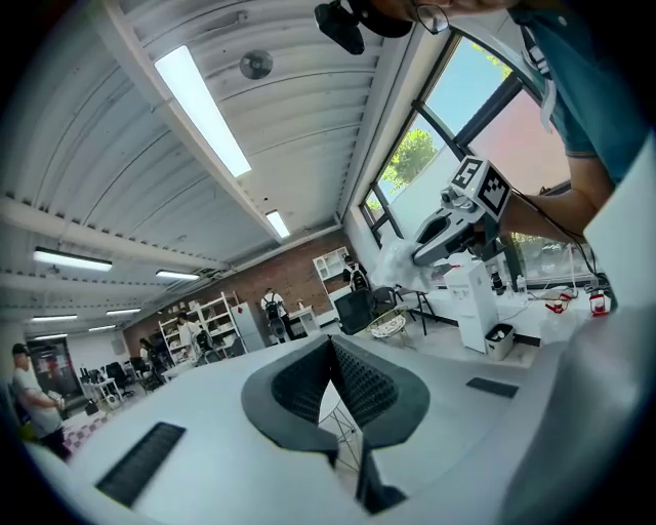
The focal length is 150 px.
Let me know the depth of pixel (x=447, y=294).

285.4 cm

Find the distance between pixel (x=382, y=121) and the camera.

225.2 cm

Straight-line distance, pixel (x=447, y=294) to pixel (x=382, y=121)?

377.4 cm

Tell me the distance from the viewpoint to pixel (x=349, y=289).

687.8 cm

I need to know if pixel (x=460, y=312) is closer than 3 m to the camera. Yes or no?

Yes

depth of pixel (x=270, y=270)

689.6 cm

